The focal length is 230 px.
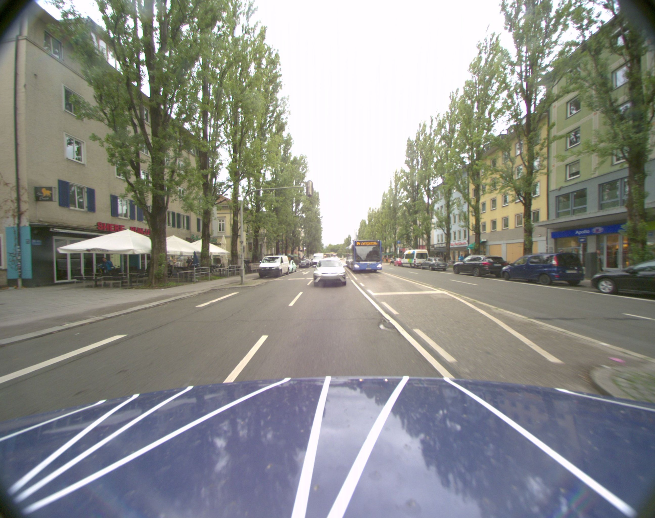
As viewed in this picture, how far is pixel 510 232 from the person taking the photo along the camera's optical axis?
28955mm

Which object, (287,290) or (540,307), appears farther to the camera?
(287,290)

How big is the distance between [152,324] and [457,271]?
2093 cm

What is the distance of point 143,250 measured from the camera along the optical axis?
42.5 feet

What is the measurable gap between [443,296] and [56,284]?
2129 centimetres

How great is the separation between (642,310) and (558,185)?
2234 centimetres

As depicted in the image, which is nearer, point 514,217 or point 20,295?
point 20,295

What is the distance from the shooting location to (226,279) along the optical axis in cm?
1921

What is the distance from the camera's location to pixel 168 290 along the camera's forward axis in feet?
41.4

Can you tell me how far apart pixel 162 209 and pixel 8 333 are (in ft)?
29.4

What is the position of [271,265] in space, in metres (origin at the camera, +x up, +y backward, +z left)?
(-0.38, -19.65, 4.92)

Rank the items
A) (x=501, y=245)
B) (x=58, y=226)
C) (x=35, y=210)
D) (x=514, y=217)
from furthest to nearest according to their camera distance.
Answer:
(x=501, y=245) > (x=514, y=217) > (x=58, y=226) > (x=35, y=210)

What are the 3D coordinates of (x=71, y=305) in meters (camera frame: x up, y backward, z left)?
(-1.69, -8.90, 9.96)

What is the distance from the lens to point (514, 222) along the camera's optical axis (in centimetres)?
2818

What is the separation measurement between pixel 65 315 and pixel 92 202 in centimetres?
1281

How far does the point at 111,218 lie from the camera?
56.7ft

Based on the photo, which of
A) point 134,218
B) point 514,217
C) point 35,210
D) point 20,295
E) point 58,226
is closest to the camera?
point 20,295

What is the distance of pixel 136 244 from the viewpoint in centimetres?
1312

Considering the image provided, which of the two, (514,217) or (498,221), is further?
(498,221)

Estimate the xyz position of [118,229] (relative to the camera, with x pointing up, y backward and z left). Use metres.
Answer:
(2.28, -16.52, 15.11)

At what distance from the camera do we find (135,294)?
11487mm

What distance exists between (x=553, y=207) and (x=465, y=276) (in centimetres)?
1384

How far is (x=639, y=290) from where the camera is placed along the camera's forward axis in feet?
26.3
